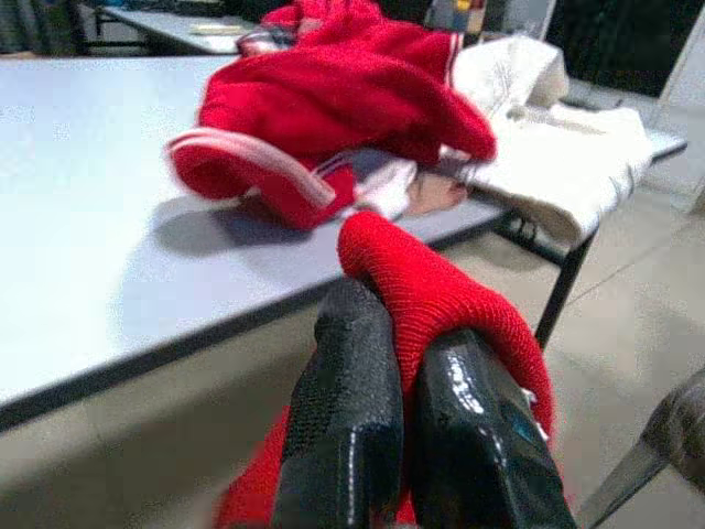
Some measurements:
Q1. How far is the red cloth @ (x=429, y=293) from where the picture was taken? (in centimeters)
A1. About 6.9 cm from the camera.

Q2. Which is the more faraway one, point (x=288, y=215) or point (x=495, y=315)?
A2. Point (x=288, y=215), it's more distant.

Q3. How far from the camera would you say point (x=148, y=19) is? (in centimeters)
A3. Close to 121.4 cm.

Q4. quick q: point (x=277, y=254) under 12 cm from the cam? (Y/N)
A4. N

